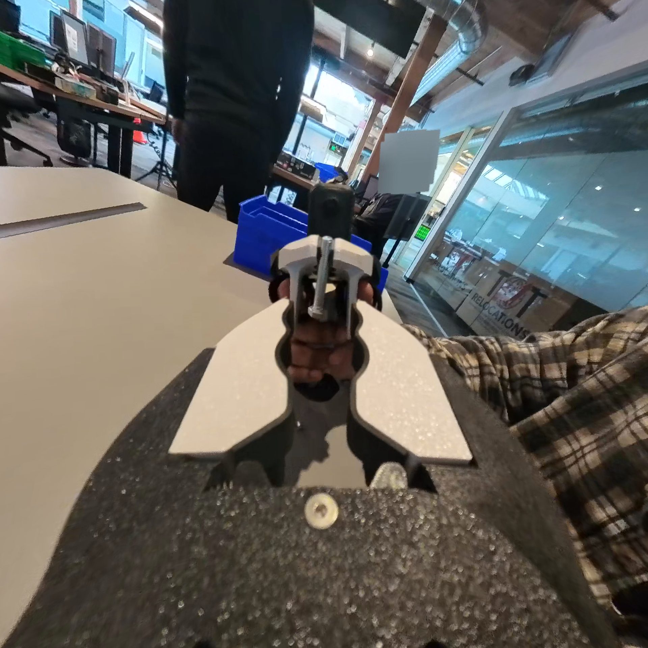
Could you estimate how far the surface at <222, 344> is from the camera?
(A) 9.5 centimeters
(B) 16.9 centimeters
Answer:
A
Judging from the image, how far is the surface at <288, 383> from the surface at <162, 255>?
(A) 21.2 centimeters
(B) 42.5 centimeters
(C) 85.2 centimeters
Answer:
B
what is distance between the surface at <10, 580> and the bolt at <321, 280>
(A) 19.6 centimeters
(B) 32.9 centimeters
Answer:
A
